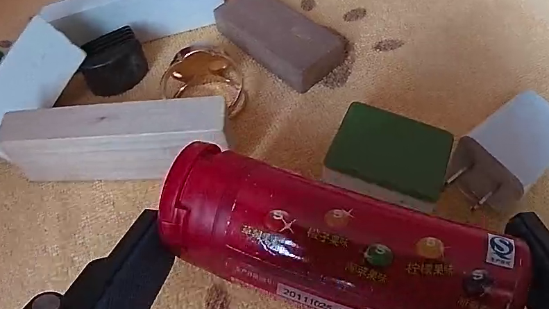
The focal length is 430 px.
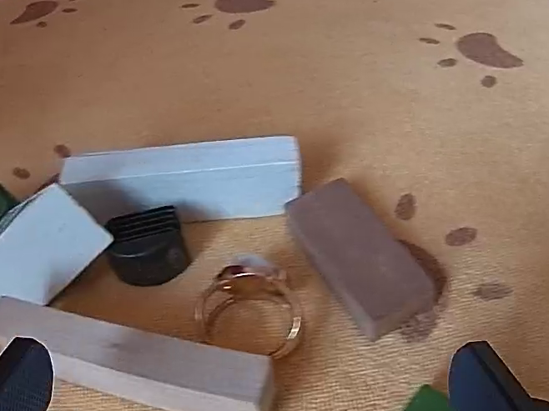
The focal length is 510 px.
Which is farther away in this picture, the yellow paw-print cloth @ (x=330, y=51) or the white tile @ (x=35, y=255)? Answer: the yellow paw-print cloth
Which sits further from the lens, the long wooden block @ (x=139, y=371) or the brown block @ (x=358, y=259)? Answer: the brown block
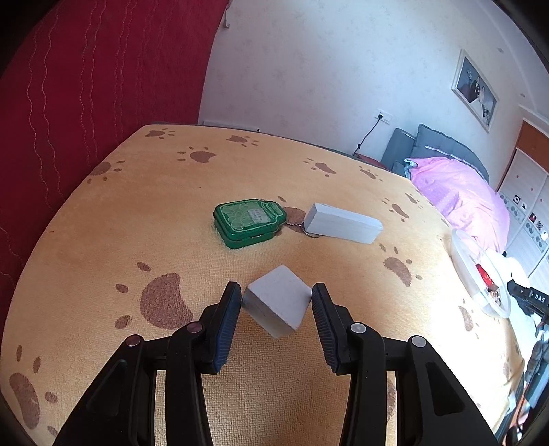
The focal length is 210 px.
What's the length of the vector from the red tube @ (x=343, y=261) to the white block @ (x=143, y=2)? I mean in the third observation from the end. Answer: 149mm
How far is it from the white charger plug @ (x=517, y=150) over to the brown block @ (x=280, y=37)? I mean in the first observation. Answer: 106mm
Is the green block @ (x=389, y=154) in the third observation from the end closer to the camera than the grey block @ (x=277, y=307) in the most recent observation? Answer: no
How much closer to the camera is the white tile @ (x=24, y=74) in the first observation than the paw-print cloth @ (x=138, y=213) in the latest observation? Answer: 36mm
